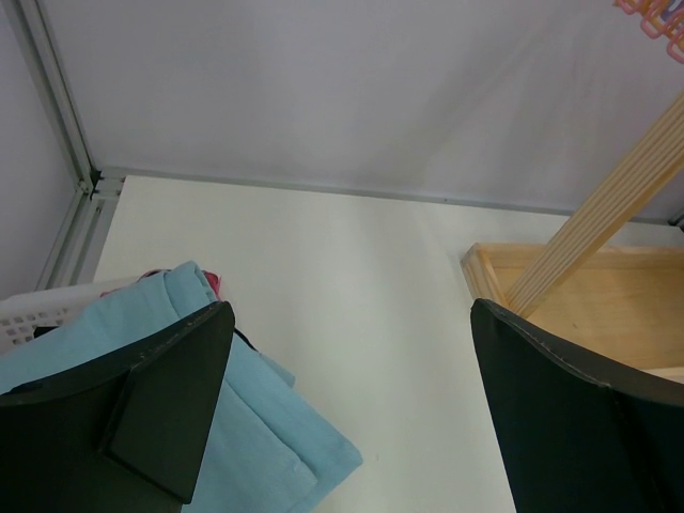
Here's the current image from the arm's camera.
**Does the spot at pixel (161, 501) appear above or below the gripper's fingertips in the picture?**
below

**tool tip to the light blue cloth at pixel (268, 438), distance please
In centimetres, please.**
~19.2 centimetres

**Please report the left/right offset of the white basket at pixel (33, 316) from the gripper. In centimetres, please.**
left 31.0 centimetres

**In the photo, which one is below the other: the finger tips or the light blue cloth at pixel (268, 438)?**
the light blue cloth at pixel (268, 438)

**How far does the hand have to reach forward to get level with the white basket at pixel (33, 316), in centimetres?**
~13.2 centimetres

